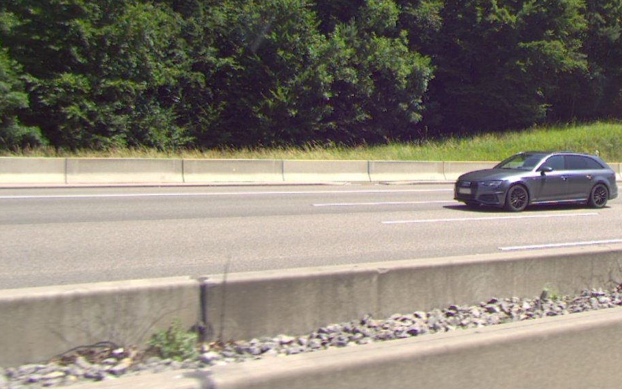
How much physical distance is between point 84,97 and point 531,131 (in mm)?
24681

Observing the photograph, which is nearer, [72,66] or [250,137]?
[72,66]

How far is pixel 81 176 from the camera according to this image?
21.6 metres

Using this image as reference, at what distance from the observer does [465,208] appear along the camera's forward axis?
49.6ft

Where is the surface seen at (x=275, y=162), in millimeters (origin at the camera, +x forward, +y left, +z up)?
(24232, 1206, 1090)

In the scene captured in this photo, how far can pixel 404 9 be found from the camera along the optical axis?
132ft

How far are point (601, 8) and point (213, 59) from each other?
87.9ft

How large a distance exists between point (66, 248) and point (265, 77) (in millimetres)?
27924

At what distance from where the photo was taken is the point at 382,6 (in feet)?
126

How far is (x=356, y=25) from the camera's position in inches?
1553

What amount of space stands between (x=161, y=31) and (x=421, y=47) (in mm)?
16497

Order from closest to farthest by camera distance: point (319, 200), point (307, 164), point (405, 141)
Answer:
point (319, 200)
point (307, 164)
point (405, 141)

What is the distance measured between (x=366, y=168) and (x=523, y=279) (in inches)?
851

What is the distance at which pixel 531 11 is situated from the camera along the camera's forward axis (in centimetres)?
3979

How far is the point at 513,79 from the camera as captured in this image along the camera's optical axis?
4757cm

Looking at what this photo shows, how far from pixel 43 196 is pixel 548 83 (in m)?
35.6

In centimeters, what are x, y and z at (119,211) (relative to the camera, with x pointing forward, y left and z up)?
(1390, 374, -29)

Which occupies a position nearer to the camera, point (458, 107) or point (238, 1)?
point (238, 1)

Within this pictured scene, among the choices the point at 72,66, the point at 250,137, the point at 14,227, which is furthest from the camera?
the point at 250,137

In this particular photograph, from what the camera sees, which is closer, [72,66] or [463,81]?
[72,66]

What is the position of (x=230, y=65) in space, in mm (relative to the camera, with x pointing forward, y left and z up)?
(36837, 4273, 6740)

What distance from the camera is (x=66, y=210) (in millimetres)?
13505

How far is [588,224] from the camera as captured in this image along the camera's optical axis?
12386mm
